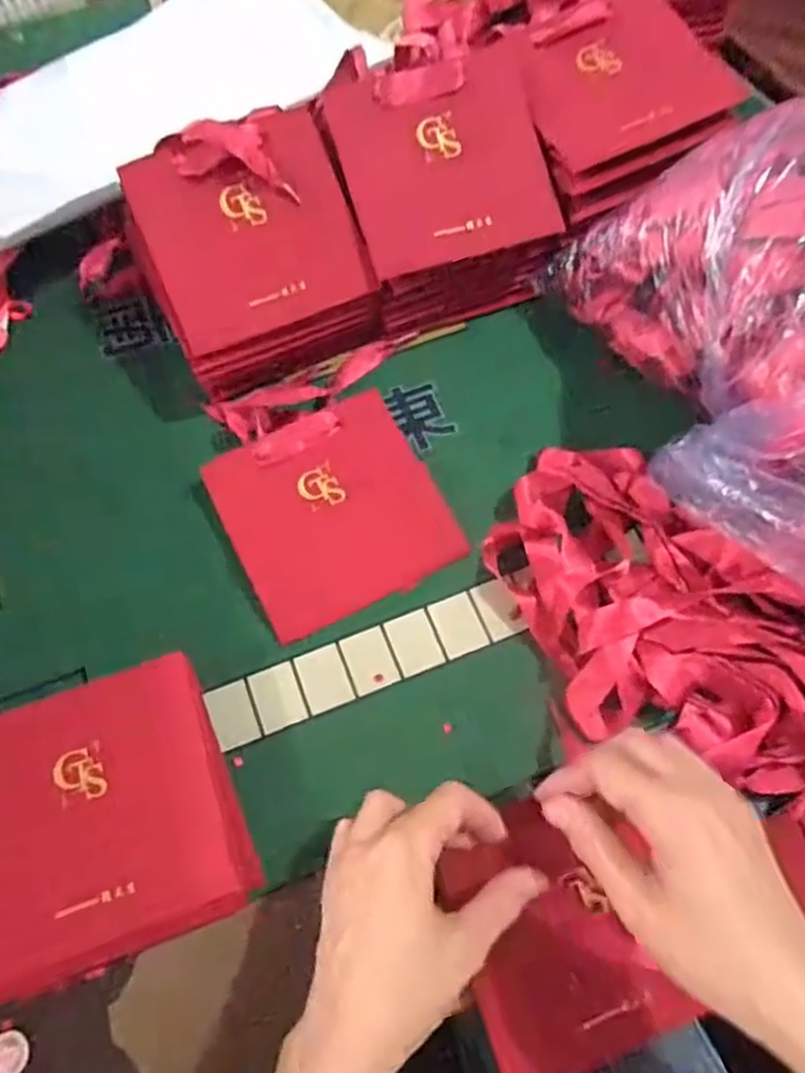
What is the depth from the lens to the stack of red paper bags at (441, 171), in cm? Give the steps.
Edges: (407, 69), (481, 314)
True size parallel to the image plane ≈ 19.4 cm
Apparent size = √((481 − 407)² + (314 − 69)²) = 256 px
Focal length ≈ 720 px
Distance from the camera = focal length × true size / apparent size = 720 × 19.4 / 256 = 54.6 cm
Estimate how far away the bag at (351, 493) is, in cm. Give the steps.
Edges: (276, 385), (363, 609)
True size parallel to the image plane ≈ 16.8 cm
Apparent size = √((363 − 276)² + (609 − 385)²) = 240 px
Distance from the camera = focal length × true size / apparent size = 720 × 16.8 / 240 = 50.4 cm
